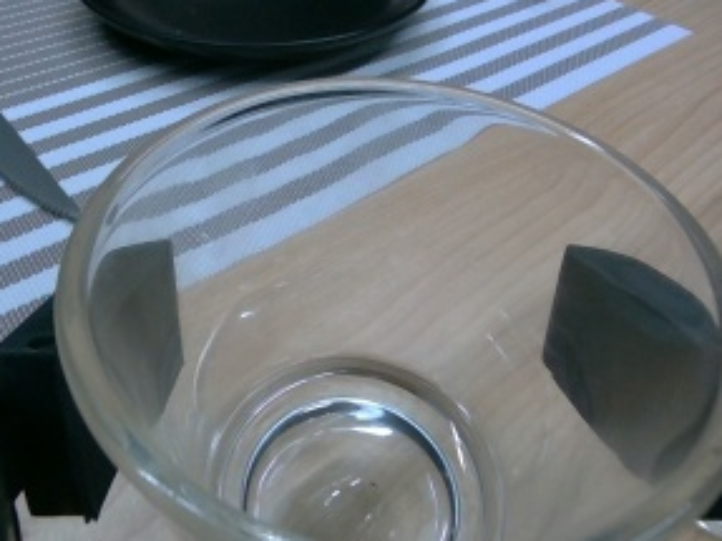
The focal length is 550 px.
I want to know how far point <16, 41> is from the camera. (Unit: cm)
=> 28.6
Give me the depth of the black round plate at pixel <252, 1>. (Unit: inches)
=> 13.0
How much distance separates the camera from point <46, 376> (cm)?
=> 6.1
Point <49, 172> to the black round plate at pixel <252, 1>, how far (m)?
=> 0.180
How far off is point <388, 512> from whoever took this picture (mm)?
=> 125
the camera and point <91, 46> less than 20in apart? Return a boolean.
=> true
